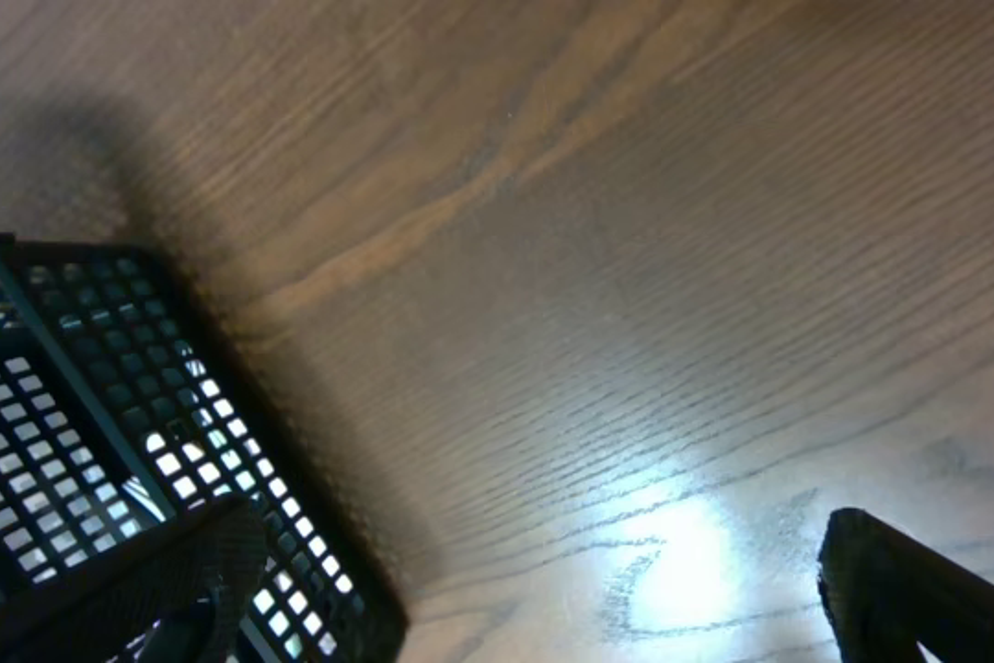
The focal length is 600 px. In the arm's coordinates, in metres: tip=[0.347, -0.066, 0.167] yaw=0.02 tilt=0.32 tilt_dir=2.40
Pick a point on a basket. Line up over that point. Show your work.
Basket: at (115, 420)
Spot straight below the gripper: (632, 325)
Error right in the image ≈ -0.200 m
Error up in the image ≈ -0.034 m
Image right, in the arm's axes = (cos(yaw), sin(yaw)) = (cos(0.02), sin(0.02)) = (1.000, 0.020)
Image up, in the arm's axes = (-sin(yaw), cos(yaw)) = (-0.020, 1.000)
Move = error right × image right + error up × image up = -0.200 × (1.000, 0.020) + (-0.034) × (-0.020, 1.000) = (-0.199, -0.038) m
Goal = tip + move = (0.347, -0.066) + (-0.199, -0.038) = (0.148, -0.104) m
Length of the move = √((-0.199)² + (-0.038)²) = 0.203 m
Lined up to begin with (within 0.02 m)? 0.203 ≥ 0.02, so no
